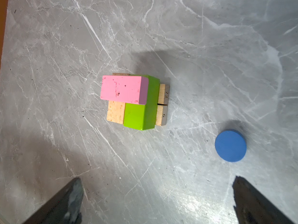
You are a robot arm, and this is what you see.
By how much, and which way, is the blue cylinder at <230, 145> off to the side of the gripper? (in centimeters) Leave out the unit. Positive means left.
-7.6
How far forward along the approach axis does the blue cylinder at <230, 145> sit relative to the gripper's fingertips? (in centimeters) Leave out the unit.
6.3
